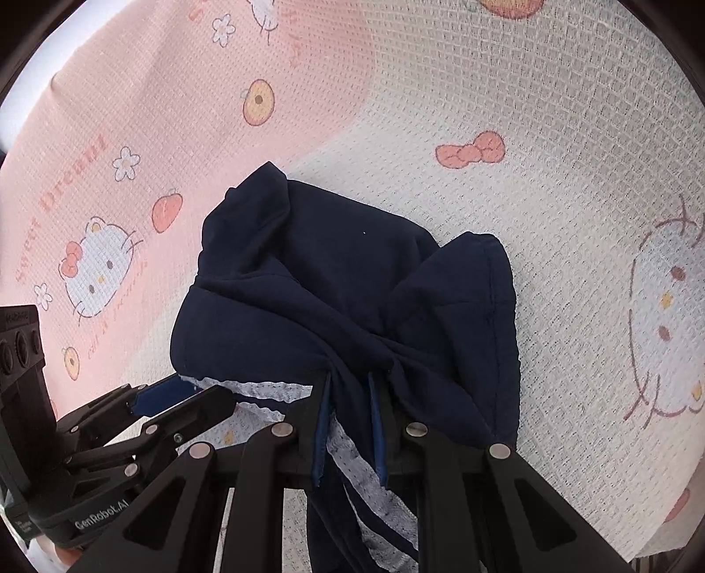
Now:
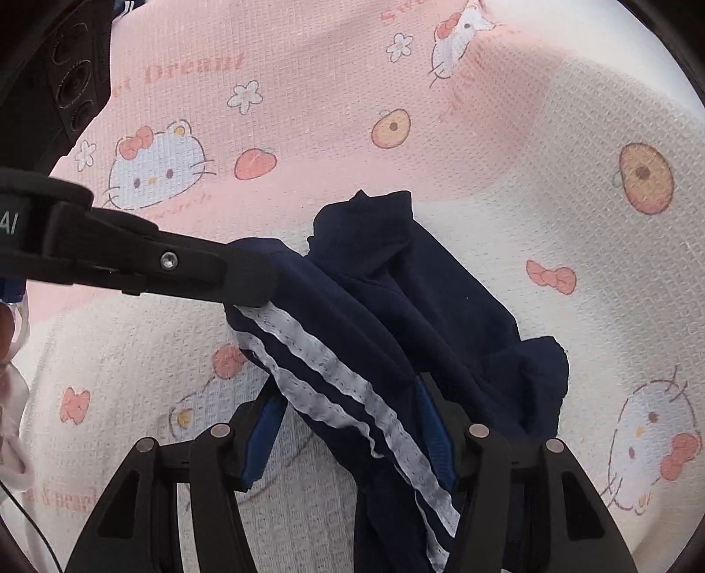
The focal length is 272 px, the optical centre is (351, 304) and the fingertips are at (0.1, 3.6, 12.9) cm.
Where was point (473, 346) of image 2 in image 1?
[374, 292]
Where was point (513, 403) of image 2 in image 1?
[431, 356]
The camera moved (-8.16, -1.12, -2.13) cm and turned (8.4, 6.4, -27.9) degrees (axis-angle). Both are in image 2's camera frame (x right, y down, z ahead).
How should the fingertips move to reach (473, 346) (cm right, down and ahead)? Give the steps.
In image 1: (374, 292)
Lens distortion: too large to triangulate
Depth by eye ≈ 16.3 cm
Right of the camera ≈ 8.0 cm
Down from the camera ≈ 2.8 cm
From the fingertips = (right, down, depth) - fingertips = (8.0, 2.8, 16.3) - (0.1, 3.6, 12.9) = (7.9, -0.8, 3.4) cm
Between the fingers? no
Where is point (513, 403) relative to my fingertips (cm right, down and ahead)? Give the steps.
In image 1: (431, 356)
Lens distortion: too large to triangulate
Depth by eye ≈ 12.8 cm
Right of the camera ≈ 9.3 cm
Down from the camera ≈ 5.7 cm
From the fingertips = (right, down, depth) - fingertips = (9.3, 5.7, 12.8) - (0.1, 3.6, 12.9) = (9.2, 2.1, -0.1) cm
Between the fingers? no
